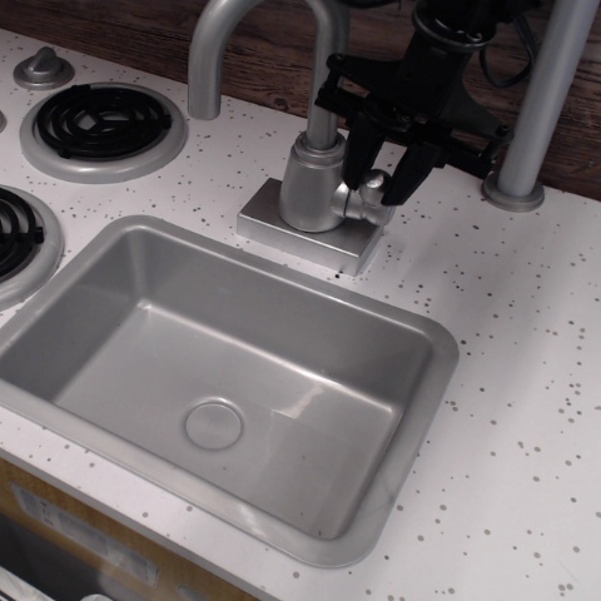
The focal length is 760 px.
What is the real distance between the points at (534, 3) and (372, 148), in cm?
10.4
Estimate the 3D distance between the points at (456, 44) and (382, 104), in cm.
6.2
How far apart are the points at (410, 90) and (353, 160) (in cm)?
5.5
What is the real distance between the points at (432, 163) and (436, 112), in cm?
2.9
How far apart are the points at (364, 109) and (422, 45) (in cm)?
5.0
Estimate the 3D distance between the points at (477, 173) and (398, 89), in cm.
6.4
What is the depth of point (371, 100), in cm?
40.3
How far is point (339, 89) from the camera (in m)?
0.416
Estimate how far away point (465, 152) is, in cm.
40.1
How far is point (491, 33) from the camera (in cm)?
35.6
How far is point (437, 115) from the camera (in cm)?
38.5
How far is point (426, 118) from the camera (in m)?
0.388
